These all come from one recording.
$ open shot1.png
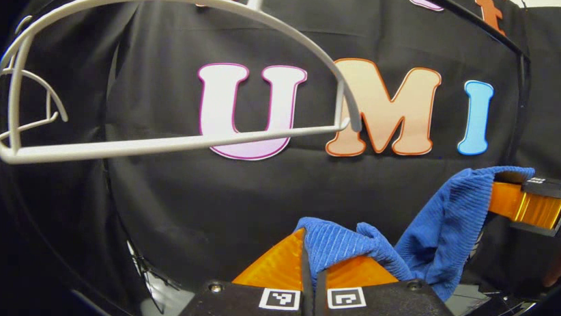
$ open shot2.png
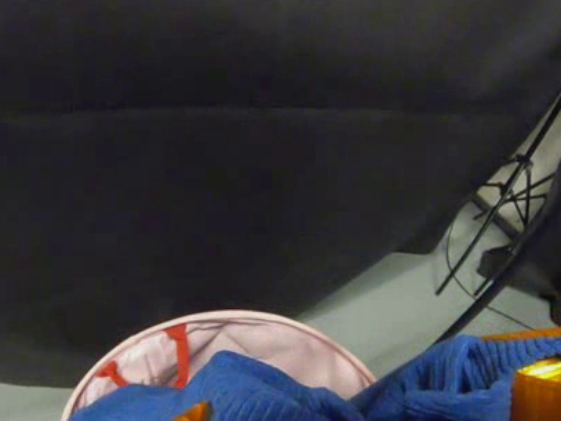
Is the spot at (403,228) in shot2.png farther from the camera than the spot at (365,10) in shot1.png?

Yes.

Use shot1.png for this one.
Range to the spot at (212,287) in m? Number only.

0.073

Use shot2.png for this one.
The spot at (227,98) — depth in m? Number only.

0.487

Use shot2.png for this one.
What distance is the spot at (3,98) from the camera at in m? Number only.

0.385

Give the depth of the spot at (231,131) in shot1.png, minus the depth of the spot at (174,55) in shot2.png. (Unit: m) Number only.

0.153

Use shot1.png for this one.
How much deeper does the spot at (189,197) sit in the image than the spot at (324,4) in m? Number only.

0.159

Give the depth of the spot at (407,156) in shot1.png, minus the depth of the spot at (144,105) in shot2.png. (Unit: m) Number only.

0.084

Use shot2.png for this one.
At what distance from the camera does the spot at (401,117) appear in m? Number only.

0.600

